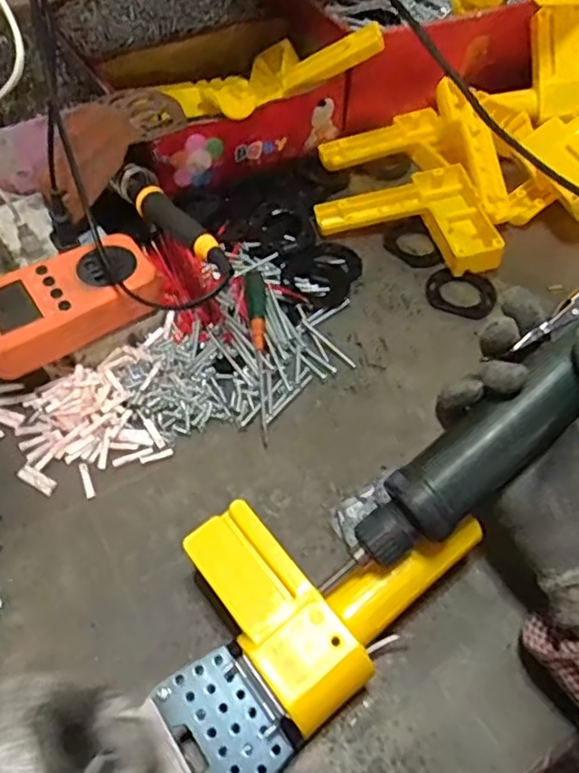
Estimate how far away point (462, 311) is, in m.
0.52
